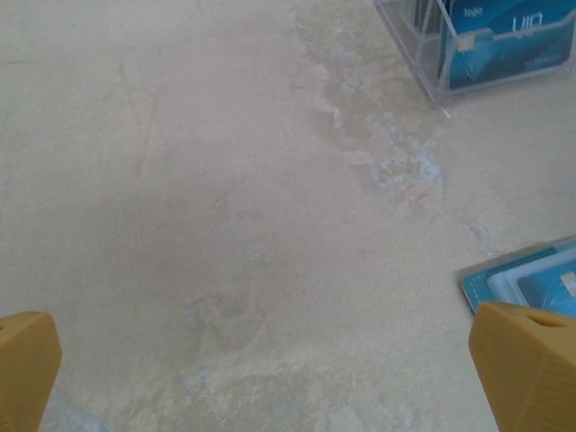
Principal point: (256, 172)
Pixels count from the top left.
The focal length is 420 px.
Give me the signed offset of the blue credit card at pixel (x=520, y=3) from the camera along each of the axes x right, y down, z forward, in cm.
(15.9, -10.1, 24.8)

